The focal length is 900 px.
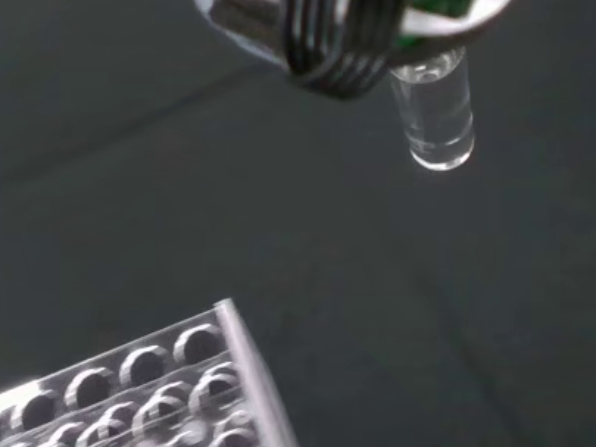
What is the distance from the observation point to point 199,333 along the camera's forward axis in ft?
1.232

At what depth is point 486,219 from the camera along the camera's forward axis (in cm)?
45.4

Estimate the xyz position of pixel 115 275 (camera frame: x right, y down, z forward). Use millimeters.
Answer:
(-98, 28, 479)

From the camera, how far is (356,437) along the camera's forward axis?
1.317ft

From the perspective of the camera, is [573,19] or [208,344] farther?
[573,19]

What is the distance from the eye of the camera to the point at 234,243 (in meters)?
0.476

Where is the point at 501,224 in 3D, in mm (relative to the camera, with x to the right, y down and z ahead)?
(100, 0, 451)

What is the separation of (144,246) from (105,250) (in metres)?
0.023

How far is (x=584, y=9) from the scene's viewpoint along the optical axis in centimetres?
52.4

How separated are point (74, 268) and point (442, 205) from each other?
0.201m

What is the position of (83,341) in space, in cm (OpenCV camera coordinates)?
(-11.1, 6.1, 45.9)

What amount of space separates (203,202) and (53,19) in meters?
0.214

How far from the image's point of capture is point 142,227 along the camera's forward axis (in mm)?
495

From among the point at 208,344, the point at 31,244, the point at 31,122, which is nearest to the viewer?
the point at 208,344

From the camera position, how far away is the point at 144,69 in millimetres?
569

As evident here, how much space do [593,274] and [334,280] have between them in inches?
4.75

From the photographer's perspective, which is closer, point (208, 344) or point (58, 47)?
point (208, 344)

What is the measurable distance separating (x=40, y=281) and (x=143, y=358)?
0.435 feet

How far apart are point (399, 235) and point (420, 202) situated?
0.075ft

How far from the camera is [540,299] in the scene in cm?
42.3

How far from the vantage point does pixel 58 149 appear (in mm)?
544

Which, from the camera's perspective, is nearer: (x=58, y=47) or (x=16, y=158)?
(x=16, y=158)

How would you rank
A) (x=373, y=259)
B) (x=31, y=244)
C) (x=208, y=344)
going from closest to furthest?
(x=208, y=344) < (x=373, y=259) < (x=31, y=244)
